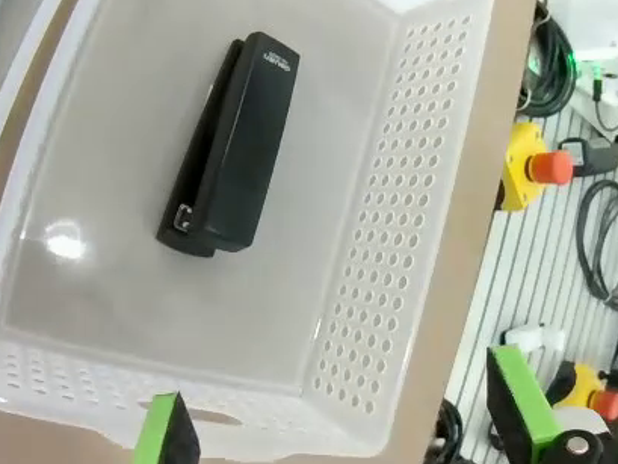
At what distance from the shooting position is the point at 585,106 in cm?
68.3

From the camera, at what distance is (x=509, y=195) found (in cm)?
57.7

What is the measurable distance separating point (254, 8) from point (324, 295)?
0.180m

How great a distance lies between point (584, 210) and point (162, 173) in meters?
0.647

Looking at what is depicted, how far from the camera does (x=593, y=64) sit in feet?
2.069

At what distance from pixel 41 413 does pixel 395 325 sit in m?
0.188

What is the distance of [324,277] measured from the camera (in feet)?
1.123

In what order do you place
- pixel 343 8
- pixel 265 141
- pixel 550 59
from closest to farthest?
pixel 265 141 < pixel 343 8 < pixel 550 59

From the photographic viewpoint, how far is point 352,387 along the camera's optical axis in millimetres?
304

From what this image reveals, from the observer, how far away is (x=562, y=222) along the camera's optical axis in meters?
0.704

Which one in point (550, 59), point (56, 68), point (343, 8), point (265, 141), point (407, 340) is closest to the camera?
point (56, 68)

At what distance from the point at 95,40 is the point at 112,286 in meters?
0.128

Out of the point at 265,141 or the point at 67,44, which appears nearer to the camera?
the point at 67,44

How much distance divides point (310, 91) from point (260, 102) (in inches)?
2.91

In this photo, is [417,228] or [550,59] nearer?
[417,228]

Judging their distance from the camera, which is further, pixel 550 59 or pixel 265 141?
pixel 550 59

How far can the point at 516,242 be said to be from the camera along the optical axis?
652 millimetres

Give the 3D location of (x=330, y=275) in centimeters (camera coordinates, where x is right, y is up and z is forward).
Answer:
(1.3, -2.8, 34.4)

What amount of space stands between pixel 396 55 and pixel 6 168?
255 millimetres

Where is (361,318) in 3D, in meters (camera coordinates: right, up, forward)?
(0.031, -0.050, 0.317)

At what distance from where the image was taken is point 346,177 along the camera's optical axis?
34.8cm

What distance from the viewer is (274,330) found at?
0.325 metres

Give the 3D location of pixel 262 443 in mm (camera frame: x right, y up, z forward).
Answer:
(-22, -99, 245)
